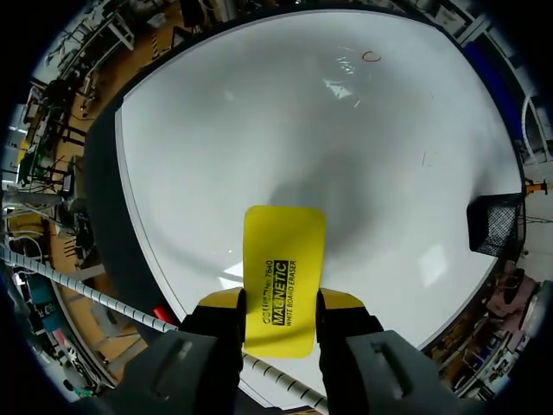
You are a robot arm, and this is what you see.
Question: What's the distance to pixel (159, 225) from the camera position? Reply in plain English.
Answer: Along the camera's viewing axis, pixel (159, 225) is 6.6 inches out.

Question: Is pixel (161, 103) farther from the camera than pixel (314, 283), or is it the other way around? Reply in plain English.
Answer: Between pixel (161, 103) and pixel (314, 283), the more distant from the lens is pixel (161, 103).

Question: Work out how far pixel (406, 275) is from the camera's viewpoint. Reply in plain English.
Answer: Seen from the camera, pixel (406, 275) lies at a depth of 6.4 inches.

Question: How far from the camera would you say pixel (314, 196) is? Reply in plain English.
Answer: The distance from the camera to pixel (314, 196) comes out to 6.5 inches.

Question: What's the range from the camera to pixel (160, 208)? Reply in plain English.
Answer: The distance between the lens and pixel (160, 208) is 6.6 inches.

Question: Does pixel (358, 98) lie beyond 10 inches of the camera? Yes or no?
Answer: no

